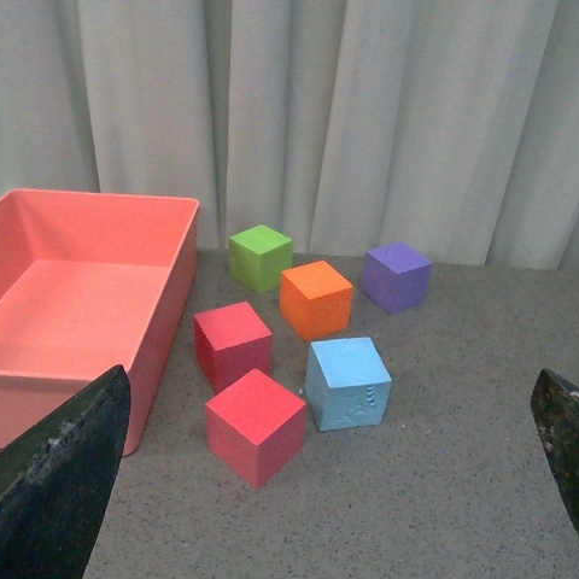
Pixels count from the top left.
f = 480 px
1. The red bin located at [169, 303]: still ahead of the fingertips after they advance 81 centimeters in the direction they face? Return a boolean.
False
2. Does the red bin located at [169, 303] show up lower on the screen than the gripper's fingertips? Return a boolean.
False.
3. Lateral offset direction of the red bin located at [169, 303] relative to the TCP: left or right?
Left.
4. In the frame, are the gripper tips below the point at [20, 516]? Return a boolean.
False.
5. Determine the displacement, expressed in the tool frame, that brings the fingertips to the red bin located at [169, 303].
12.2 centimeters left, 17.8 centimeters down, 33.8 centimeters forward.
